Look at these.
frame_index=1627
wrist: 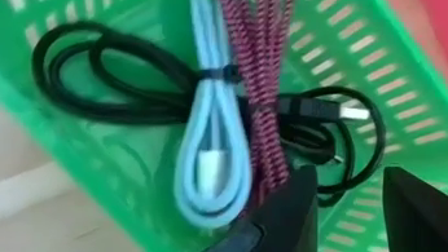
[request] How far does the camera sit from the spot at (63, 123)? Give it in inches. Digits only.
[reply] 6.1
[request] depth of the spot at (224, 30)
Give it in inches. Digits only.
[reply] 5.8
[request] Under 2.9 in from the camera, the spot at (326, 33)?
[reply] no
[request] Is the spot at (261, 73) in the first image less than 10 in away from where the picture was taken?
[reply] yes
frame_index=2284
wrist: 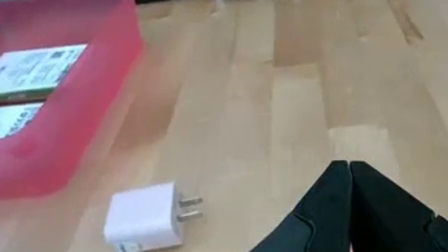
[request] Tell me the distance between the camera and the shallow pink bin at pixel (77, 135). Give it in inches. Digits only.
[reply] 14.8
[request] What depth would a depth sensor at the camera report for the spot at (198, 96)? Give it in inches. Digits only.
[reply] 16.4
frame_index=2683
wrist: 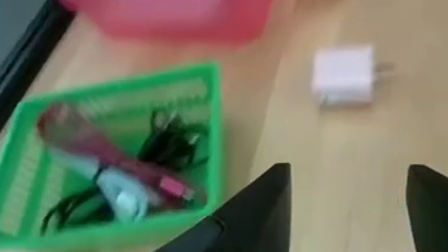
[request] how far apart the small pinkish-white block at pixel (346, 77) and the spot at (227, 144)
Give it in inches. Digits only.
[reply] 4.0
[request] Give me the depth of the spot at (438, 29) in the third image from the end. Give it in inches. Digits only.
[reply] 8.8
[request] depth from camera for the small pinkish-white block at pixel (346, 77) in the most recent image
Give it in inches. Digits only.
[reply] 11.4
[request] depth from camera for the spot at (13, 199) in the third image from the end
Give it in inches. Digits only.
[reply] 5.7
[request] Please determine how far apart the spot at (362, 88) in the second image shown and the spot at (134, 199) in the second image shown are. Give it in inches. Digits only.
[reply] 8.5
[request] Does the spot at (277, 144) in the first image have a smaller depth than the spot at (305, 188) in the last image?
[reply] yes
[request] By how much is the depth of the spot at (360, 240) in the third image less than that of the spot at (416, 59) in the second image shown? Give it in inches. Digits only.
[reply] 5.3
